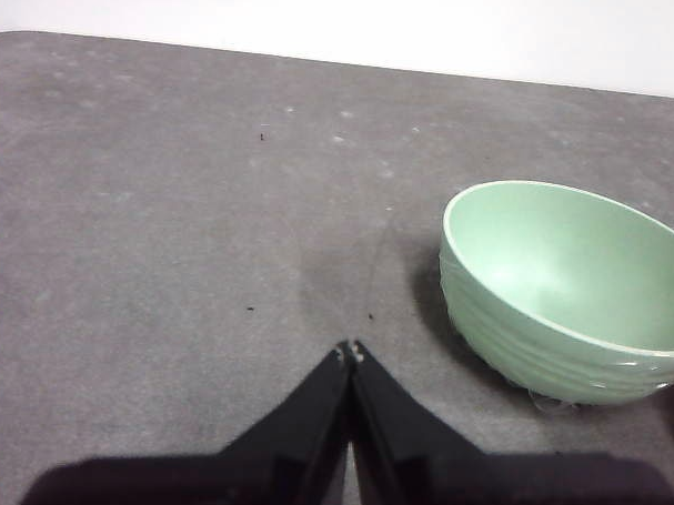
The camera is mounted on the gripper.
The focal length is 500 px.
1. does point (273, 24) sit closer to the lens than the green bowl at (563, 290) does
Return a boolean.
False
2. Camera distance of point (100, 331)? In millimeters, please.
About 277 mm.
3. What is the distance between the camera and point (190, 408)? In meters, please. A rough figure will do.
About 0.24 m.
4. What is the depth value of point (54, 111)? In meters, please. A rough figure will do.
About 0.49 m.
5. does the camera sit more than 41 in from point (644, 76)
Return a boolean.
False
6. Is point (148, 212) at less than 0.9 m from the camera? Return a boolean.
True
